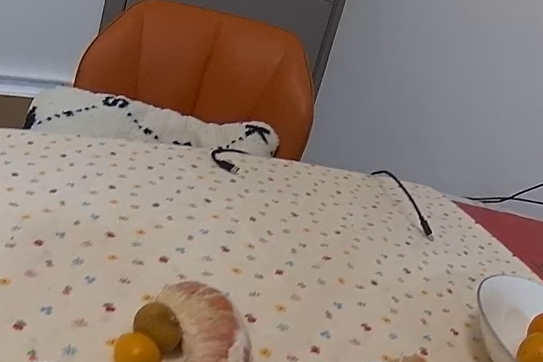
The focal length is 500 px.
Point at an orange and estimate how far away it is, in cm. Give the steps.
Pixel: (137, 357)
Opposite edges: (113, 359), (162, 359)
Size in pixels = 162 - 113 = 49 px
True size ~ 2.4 cm
Distance from the camera = focal length * true size / size in pixels = 500 * 2.4 / 49 = 24.5 cm
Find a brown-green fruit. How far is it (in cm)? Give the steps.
Pixel: (157, 327)
Opposite edges: (139, 309), (181, 343)
Size in pixels = sqrt((181 - 139)**2 + (343 - 309)**2) = 54 px
True size ~ 2.9 cm
Distance from the camera = focal length * true size / size in pixels = 500 * 2.9 / 54 = 26.9 cm
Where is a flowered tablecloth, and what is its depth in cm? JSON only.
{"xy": [6, 234], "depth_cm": 33.1}
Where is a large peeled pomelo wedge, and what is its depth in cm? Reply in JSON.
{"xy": [216, 347], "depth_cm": 26.1}
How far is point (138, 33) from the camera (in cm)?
94.0
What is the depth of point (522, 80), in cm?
101.7
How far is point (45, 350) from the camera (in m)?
0.246
